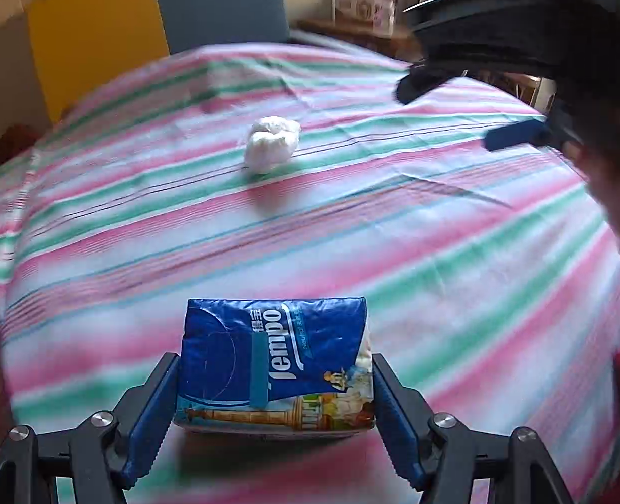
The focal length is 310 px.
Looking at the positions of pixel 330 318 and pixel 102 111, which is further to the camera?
pixel 102 111

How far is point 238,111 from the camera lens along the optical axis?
1.053 ft

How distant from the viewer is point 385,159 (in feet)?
0.856

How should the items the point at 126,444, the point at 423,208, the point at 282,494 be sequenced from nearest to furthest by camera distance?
the point at 126,444 < the point at 282,494 < the point at 423,208

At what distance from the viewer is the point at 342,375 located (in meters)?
0.096

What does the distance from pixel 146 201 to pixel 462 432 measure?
237 millimetres

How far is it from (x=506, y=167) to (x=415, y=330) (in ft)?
0.818

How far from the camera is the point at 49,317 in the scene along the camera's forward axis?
133 millimetres

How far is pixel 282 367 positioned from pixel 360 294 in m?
0.077

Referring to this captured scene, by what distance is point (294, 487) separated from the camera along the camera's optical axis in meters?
0.094

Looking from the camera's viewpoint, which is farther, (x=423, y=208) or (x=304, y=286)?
(x=423, y=208)

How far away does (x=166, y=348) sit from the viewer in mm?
134

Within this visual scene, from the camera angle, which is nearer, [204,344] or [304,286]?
[204,344]

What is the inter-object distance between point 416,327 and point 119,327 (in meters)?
0.157

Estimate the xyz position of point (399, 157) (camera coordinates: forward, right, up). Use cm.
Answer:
(26.7, 8.3, 8.6)

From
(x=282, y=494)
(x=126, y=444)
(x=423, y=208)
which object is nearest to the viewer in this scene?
(x=126, y=444)

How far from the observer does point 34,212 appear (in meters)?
0.204

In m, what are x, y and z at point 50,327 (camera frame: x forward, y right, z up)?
(0.129, -0.150, -0.042)

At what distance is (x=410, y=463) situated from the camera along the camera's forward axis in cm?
6.2

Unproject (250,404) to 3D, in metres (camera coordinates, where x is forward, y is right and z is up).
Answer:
(0.089, -0.018, -0.049)

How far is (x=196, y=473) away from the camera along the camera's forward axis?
94 mm

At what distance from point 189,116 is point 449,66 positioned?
28.5 centimetres

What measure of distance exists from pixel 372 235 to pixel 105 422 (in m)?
0.174
